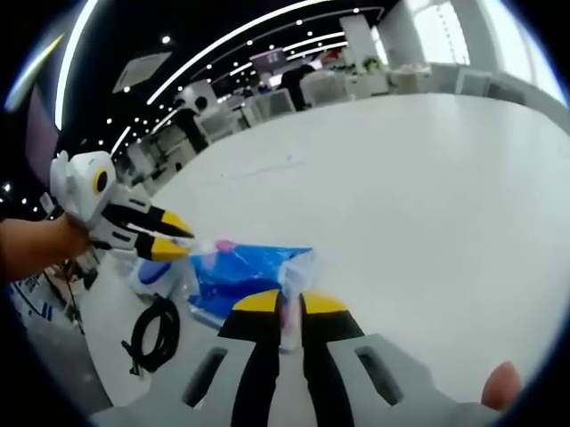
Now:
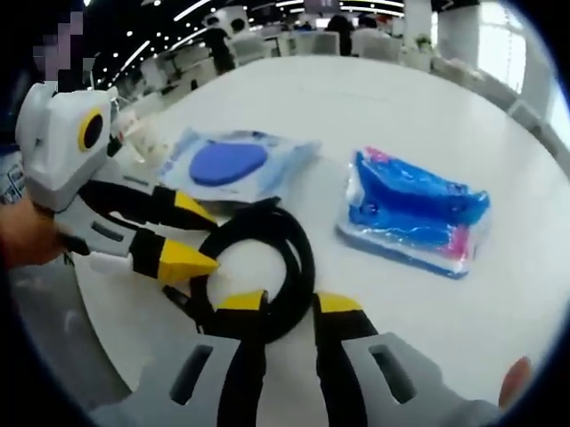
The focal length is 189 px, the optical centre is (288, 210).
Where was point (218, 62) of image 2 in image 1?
[193, 143]
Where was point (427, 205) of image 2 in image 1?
[234, 288]
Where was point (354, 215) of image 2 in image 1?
[191, 300]
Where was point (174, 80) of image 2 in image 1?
[161, 163]
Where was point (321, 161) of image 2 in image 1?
hidden
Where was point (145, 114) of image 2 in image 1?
hidden
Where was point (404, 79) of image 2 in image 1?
[326, 122]
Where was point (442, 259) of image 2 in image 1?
hidden
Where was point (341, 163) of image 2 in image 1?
hidden
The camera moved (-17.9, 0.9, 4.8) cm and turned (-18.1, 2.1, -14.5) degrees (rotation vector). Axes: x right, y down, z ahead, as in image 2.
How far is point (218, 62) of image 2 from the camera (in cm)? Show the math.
In image 1: (193, 143)
Lens distortion: too large to triangulate
Depth ≈ 240.7 cm
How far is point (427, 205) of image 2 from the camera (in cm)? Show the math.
In image 1: (234, 288)
Lens distortion: too large to triangulate
Depth ≈ 12.2 cm
